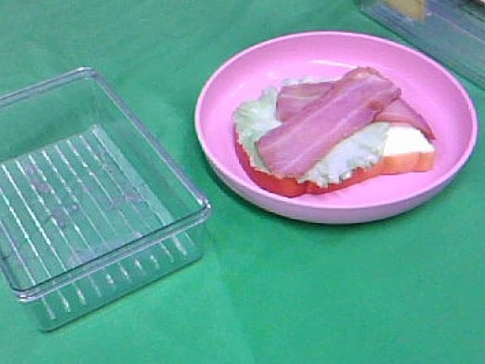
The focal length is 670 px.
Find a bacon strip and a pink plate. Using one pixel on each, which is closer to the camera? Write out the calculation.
Bacon strip: at (297, 144), depth ≈ 48.7 cm
Pink plate: at (324, 55), depth ≈ 58.2 cm
Depths: 48.7 < 58.2
Answer: bacon strip
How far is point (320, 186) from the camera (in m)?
0.48
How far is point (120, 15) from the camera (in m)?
0.68
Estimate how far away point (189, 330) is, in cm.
42.8
